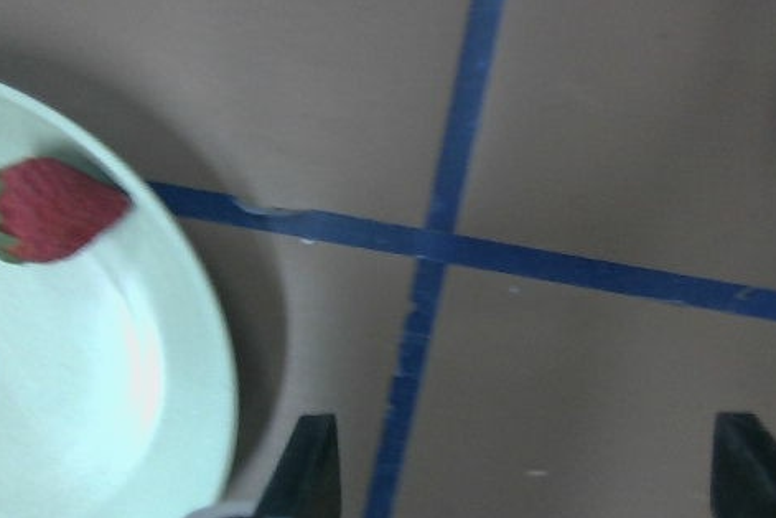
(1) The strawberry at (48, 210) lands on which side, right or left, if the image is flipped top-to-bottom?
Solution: left
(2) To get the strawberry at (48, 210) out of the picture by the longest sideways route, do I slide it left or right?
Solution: right
